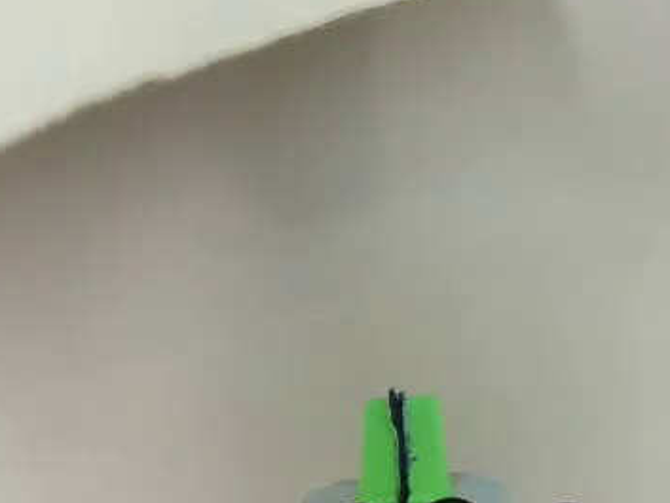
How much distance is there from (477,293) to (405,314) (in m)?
0.040

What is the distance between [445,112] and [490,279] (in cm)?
9.0

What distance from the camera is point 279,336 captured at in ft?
1.162

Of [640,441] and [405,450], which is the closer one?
[405,450]

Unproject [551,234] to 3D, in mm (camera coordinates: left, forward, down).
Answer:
(-114, 351, -9)

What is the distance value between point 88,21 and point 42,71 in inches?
0.72

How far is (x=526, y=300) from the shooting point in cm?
35.7

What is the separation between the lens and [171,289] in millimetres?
348

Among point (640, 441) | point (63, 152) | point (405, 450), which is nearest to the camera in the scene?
point (405, 450)

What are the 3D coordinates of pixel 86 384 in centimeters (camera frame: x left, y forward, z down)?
(13.6, 35.4, 7.3)

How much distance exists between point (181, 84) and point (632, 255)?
25.7 centimetres

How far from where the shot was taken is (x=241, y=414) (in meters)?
0.361

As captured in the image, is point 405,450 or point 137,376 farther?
point 137,376

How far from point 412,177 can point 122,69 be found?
0.666 feet

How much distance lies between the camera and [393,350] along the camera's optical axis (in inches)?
14.10

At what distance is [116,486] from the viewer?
36.5cm

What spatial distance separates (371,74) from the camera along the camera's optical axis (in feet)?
1.094

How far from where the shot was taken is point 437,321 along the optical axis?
0.357m

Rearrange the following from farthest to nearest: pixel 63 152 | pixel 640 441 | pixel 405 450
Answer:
pixel 640 441 → pixel 63 152 → pixel 405 450

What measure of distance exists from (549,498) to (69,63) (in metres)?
0.349

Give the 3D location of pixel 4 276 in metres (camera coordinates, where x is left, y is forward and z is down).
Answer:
(0.178, 0.342, 0.014)

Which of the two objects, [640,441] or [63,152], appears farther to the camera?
[640,441]

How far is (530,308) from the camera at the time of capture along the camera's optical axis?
0.358 metres
